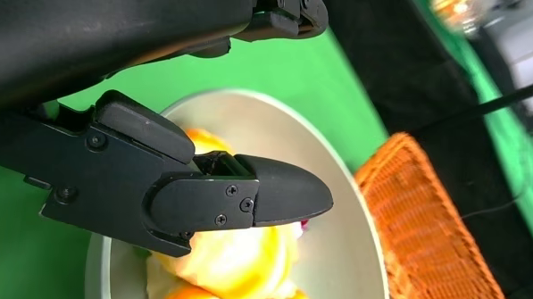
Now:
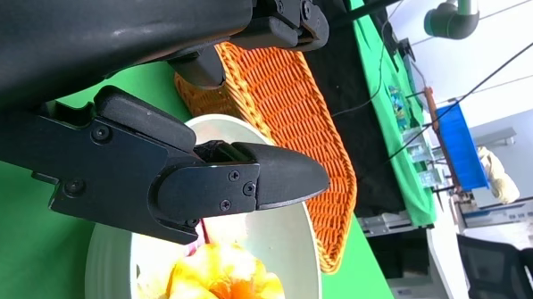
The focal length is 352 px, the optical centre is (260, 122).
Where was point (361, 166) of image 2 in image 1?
[508, 275]
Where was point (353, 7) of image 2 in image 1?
[482, 100]
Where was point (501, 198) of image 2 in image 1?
out of view
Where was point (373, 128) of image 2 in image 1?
[521, 234]
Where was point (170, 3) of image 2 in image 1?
on the gripper
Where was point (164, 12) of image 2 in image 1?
on the gripper
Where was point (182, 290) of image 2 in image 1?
out of view
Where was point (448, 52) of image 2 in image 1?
out of view
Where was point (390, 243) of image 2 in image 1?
out of view
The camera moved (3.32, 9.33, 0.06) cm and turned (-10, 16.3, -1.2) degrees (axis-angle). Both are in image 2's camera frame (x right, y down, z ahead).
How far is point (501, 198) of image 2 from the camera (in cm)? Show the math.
Match in image 1: out of view, so can't triangulate
Depth ≈ 103.0 cm
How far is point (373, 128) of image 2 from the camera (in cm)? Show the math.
Match in image 1: (521, 234)
Lens distortion: too large to triangulate
Depth ≈ 94.6 cm
